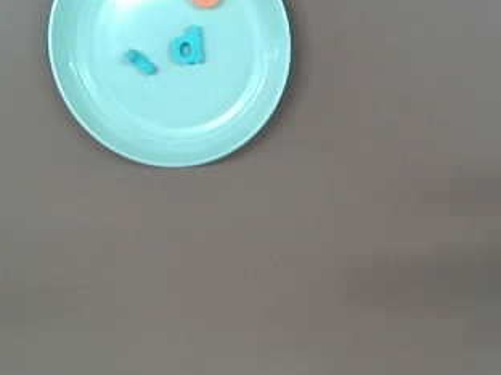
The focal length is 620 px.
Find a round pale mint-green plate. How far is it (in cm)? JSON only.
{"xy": [185, 114], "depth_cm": 54.2}
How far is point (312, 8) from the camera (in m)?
0.525
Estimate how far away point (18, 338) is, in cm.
60.3
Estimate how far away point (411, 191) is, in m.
0.565
